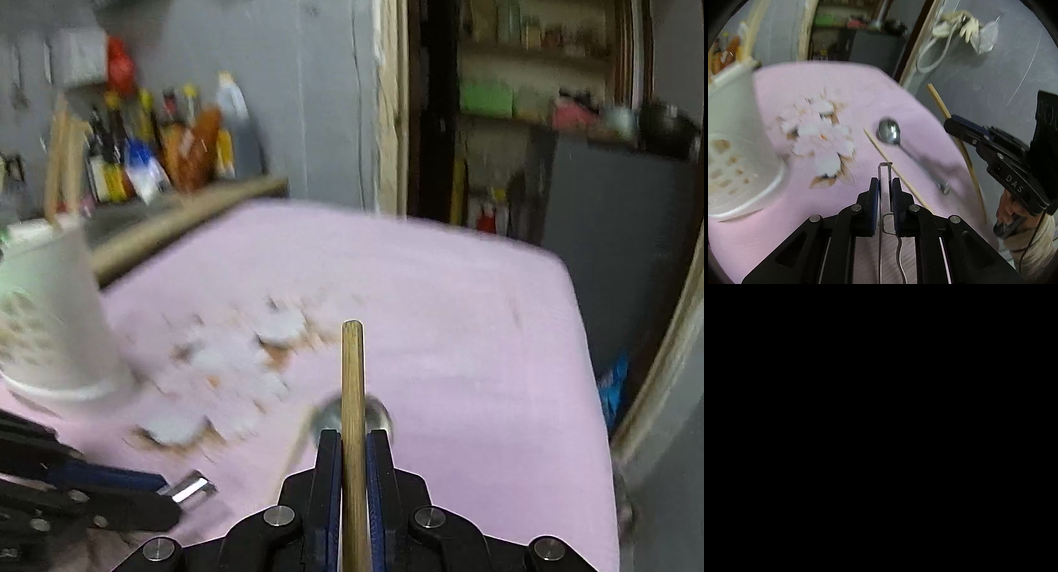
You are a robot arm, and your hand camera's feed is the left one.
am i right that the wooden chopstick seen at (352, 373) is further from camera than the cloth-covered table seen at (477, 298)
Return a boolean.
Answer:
False
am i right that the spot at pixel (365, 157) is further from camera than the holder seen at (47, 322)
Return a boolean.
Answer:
True
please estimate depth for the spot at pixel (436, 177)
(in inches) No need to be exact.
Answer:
59 inches
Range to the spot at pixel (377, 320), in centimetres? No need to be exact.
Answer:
32 centimetres
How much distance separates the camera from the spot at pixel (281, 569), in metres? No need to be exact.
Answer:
0.06 metres
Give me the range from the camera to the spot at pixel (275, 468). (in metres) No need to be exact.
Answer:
0.19 metres
